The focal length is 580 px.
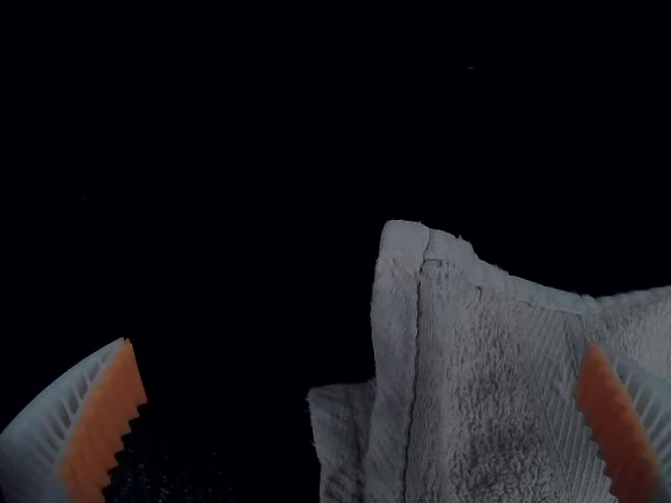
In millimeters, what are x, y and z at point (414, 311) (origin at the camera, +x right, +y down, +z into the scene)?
(15, 15, 173)

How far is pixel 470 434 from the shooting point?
0.173 m

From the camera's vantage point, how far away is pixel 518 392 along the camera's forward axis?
180mm

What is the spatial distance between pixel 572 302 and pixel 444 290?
53 mm

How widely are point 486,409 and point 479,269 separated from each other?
0.149 ft

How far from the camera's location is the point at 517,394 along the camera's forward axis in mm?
179

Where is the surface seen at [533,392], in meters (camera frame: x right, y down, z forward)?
(0.055, 0.043, 0.180)

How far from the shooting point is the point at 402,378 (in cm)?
16.8

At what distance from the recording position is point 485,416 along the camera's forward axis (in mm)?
175

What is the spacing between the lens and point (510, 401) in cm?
17.8

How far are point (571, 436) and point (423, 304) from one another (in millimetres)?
68

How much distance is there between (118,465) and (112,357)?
9.5 cm

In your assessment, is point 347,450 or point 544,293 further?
point 544,293

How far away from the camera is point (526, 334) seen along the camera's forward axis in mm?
186

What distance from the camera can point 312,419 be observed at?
0.169 metres

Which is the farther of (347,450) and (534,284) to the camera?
(534,284)

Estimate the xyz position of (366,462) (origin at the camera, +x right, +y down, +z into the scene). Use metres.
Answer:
(0.000, 0.059, 0.162)

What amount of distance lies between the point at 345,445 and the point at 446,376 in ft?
0.122

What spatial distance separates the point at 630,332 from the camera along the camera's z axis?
190 millimetres

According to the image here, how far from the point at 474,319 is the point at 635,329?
0.065 meters
